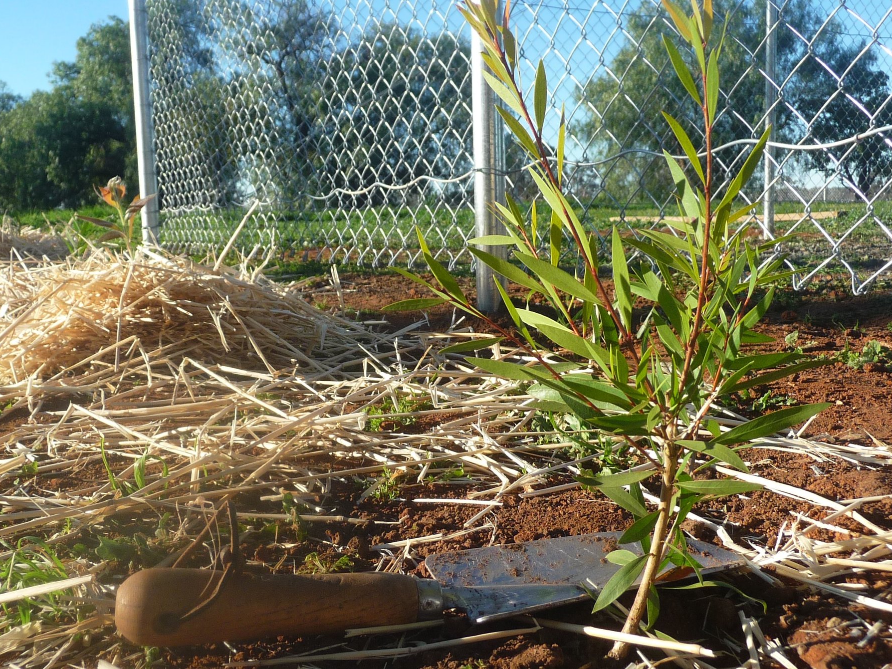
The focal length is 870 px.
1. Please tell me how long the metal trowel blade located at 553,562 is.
16.1 centimetres
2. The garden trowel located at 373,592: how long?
28.9 centimetres
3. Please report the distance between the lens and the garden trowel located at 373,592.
40.3 centimetres
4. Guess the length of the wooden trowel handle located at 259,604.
13.5 centimetres
